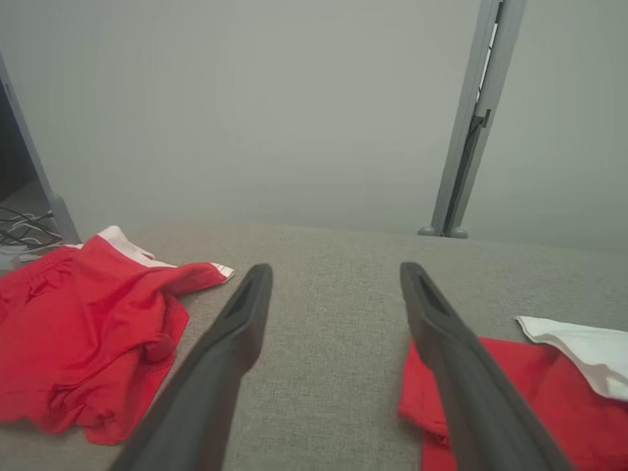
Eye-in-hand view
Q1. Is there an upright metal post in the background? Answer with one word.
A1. Yes

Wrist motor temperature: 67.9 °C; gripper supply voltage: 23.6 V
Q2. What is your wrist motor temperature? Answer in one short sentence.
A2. My wrist motor temperature is 67.9 °C.

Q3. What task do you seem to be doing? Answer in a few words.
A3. Handling or folding clothes.

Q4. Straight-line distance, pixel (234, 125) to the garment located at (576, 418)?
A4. around 705 mm

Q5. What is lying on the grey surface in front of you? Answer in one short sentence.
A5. Red and white pieces of fabric are lying on the grey surface.

